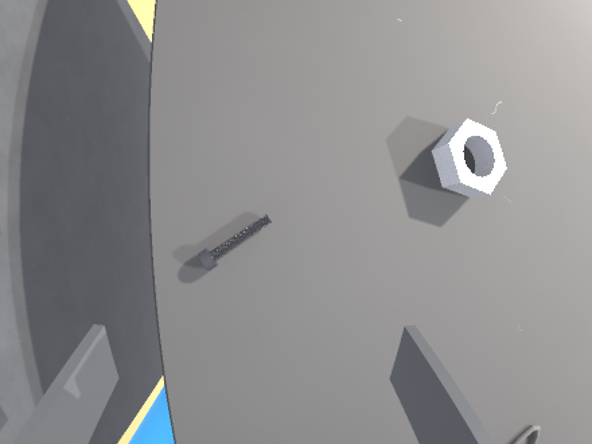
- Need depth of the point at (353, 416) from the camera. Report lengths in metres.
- Roughly 0.175 metres.
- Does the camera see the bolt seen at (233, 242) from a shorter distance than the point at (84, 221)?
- Yes
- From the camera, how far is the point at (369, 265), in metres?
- Estimated at 0.178 metres.
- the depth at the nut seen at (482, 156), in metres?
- Close to 0.179 metres.
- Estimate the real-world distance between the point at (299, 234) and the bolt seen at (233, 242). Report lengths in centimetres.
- I get 3.5 centimetres.
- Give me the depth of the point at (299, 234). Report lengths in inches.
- I'd say 6.8 inches.
